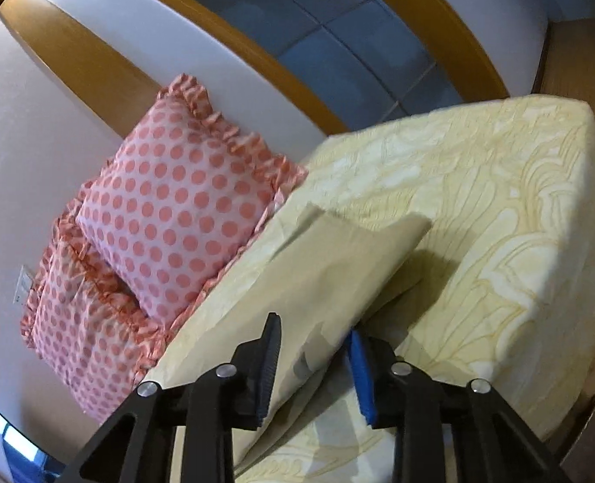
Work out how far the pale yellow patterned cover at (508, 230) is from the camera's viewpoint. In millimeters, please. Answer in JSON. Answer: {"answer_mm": 90}
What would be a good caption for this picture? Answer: A robot gripper handles a tan cloth on a bed with frilly polka-dot pillows.
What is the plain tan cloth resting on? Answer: A pale yellow patterned bed cover
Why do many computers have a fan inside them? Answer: The fan moves air over hot parts such as the processor so they don't overheat.
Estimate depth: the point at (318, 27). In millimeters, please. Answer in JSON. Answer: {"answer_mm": 917}
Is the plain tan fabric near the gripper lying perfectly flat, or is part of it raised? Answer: Partly raised
